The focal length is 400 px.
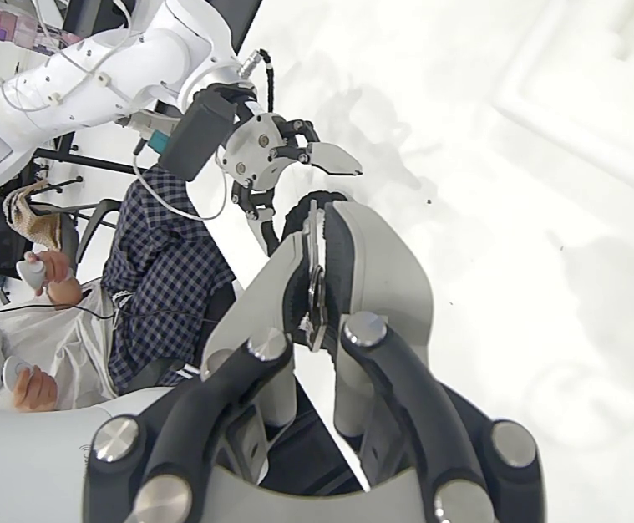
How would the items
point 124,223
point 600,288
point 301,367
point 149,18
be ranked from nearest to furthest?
1. point 600,288
2. point 301,367
3. point 124,223
4. point 149,18

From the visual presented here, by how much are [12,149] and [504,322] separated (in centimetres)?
55.6

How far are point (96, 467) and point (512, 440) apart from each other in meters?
0.073

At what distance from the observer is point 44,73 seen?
1.306 ft

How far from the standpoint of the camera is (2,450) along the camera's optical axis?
0.396 m

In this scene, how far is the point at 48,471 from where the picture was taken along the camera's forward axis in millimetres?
406

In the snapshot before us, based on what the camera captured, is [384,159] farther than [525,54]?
Yes

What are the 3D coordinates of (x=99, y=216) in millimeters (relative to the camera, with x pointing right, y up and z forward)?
(-601, 122, 1097)

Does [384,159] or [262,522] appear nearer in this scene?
[262,522]

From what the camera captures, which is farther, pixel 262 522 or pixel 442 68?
pixel 442 68

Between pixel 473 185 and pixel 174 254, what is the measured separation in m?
0.715

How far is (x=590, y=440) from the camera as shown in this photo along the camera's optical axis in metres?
0.315

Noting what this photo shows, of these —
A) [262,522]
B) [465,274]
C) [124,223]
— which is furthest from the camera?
[124,223]

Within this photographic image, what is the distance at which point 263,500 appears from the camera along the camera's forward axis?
6.3 centimetres

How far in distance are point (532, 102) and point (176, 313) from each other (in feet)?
2.728

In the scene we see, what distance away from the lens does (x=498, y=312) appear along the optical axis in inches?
14.53

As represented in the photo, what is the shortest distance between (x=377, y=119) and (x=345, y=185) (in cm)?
8.9

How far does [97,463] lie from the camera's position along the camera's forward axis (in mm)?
70

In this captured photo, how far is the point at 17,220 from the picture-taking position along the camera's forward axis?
1.819 metres

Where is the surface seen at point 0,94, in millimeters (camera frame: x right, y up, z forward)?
(-340, 177, 409)

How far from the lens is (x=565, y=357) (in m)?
0.329

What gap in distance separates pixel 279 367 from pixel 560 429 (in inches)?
13.60

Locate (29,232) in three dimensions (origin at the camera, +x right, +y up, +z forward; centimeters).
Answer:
(-131.6, 12.9, 181.4)
